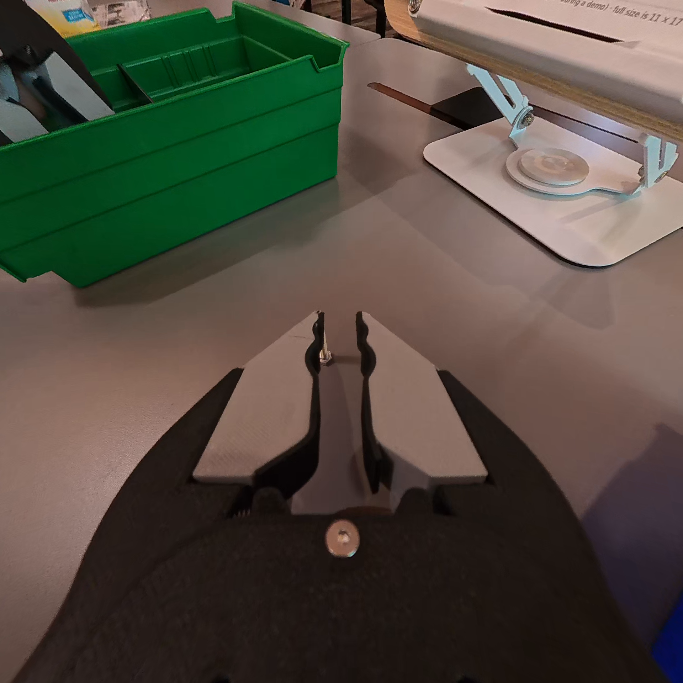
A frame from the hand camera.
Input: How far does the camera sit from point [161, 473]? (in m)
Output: about 0.064 m
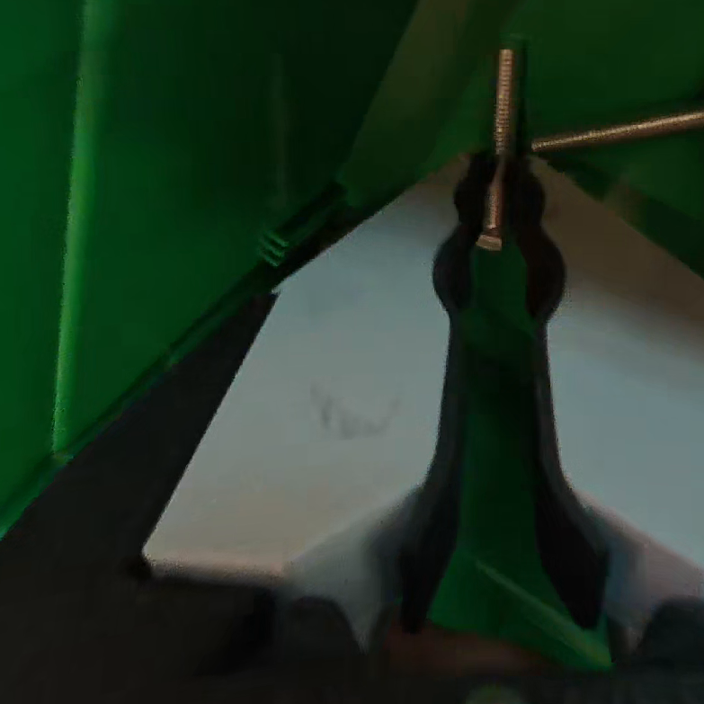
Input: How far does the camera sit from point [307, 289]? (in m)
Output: about 0.099 m
